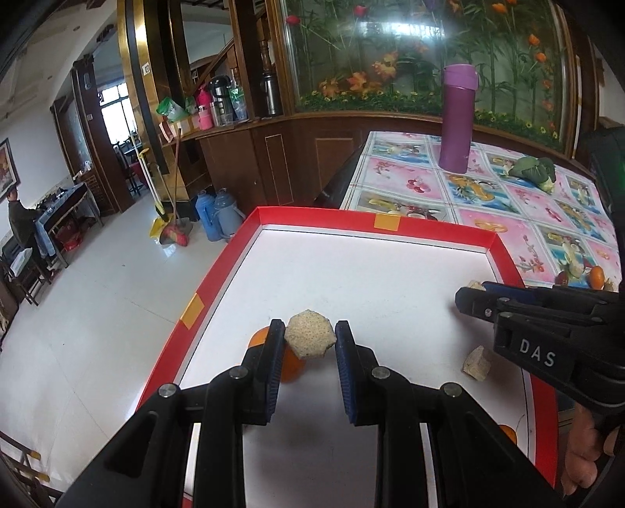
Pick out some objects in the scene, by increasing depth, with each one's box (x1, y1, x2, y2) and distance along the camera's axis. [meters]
orange fruit: [248, 326, 305, 383]; 0.129 m
white tray with red border: [139, 207, 557, 508]; 0.194 m
purple thermos bottle: [439, 64, 478, 174]; 0.301 m
pink thermos: [196, 87, 212, 109]; 1.319 m
pink thermos: [198, 106, 213, 130]; 1.321 m
blue plastic jug: [195, 191, 224, 241]; 1.461 m
blue plastic jug: [214, 188, 245, 240]; 1.477 m
broom: [162, 128, 188, 246]; 1.690 m
yellow dustpan: [133, 140, 171, 239]; 1.891 m
black chair: [113, 145, 140, 196]; 2.698 m

